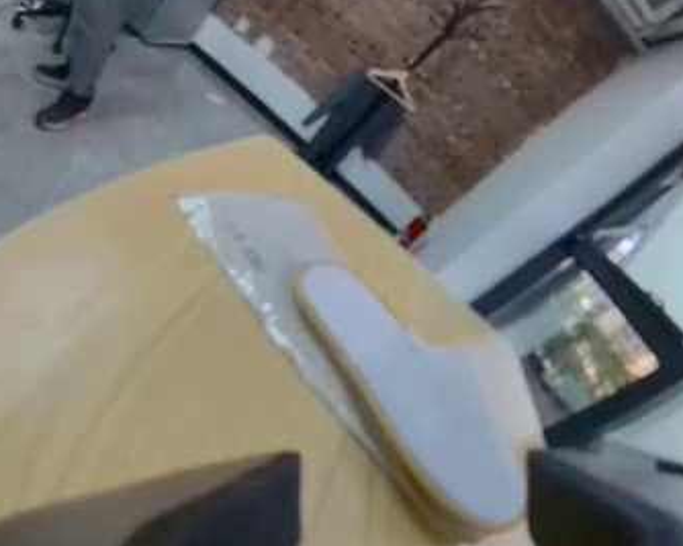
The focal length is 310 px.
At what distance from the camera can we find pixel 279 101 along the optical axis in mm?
2543

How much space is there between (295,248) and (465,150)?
2.408 metres

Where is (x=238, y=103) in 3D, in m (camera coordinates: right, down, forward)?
(-0.894, -1.401, 2.458)

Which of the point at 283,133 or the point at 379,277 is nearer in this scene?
the point at 379,277

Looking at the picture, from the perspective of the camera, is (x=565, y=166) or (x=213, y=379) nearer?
(x=213, y=379)

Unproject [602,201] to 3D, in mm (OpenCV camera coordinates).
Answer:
(1223, -385, 1133)

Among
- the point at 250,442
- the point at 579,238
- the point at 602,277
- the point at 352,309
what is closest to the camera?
the point at 250,442

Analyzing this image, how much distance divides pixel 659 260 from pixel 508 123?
1.671 m

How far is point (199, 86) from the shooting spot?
219.4cm

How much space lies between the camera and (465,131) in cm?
222.3

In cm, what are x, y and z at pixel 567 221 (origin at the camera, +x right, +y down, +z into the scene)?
(107.7, -27.8, 123.1)

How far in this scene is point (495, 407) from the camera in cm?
36.3

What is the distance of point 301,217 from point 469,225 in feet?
5.171

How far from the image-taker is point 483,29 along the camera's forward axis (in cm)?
185.3

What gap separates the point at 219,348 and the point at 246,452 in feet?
0.231

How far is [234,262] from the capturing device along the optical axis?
26.4 cm

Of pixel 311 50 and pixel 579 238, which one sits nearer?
pixel 579 238

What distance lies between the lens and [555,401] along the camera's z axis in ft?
3.187

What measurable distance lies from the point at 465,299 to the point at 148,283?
5.213 feet

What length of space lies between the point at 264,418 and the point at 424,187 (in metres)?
2.572

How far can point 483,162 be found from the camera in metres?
2.274

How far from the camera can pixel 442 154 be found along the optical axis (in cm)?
234.9

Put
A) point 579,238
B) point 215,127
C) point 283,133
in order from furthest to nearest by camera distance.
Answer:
point 283,133 → point 215,127 → point 579,238
